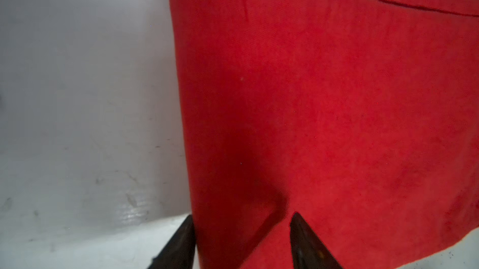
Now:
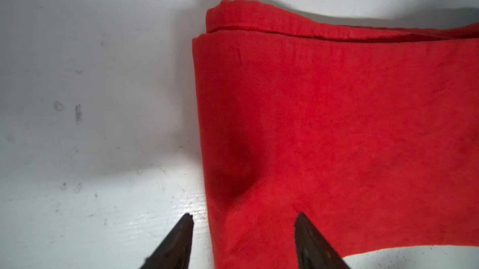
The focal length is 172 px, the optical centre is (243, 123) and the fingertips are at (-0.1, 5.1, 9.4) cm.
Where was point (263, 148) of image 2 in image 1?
[272, 147]
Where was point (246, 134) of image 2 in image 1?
[251, 125]
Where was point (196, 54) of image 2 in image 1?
[175, 6]
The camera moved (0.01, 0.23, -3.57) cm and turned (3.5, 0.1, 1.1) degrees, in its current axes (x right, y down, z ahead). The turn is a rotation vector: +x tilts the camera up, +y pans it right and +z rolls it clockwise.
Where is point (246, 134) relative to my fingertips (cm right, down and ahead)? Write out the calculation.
In image 1: (251, 125)
Lens distortion: small
With the camera's turn undone = (251, 125) rotated by (-3.5, -0.1, -1.1) degrees = (251, 135)
Parallax in x = 251 - 246 = 5 px, too small to triangulate
Estimated depth: about 11.6 cm
Right of the camera = (x - centre x) * depth / focal length = (246 - 243) * 11.6 / 172 = 0.2 cm
Down from the camera = (y - centre y) * depth / focal length = (134 - 123) * 11.6 / 172 = 0.7 cm
From the fingertips = (right, down, depth) - fingertips = (0.2, 0.7, 11.6) - (-0.1, 5.1, 9.4) = (0.3, -4.4, 2.2) cm
Is that point where the fingertips would close? no
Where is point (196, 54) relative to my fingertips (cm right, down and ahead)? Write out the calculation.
In image 1: (175, 6)
Lens distortion: small
With the camera's turn undone = (175, 6) rotated by (-3.5, -0.1, -1.1) degrees = (175, 22)
Parallax in y = 22 - 54 = -32 px
Pixels from centre = 22 - 123 = -101 px
Depth = (focal length * move down - pixels from centre * move ahead) / parallax = (172 * 0.23 - (-101) * (-3.57)) / (-32) = (39.56 - 360.57) / (-32) = -321.01 / (-32) = 10.0 cm
Right of the camera: about -2.7 cm
Down from the camera: about -3.7 cm
From the fingertips = (right, down, depth) - fingertips = (-2.7, -3.7, 10.0) - (-0.1, 5.1, 9.4) = (-2.6, -8.8, 0.6) cm
Is that point where the fingertips would close? no
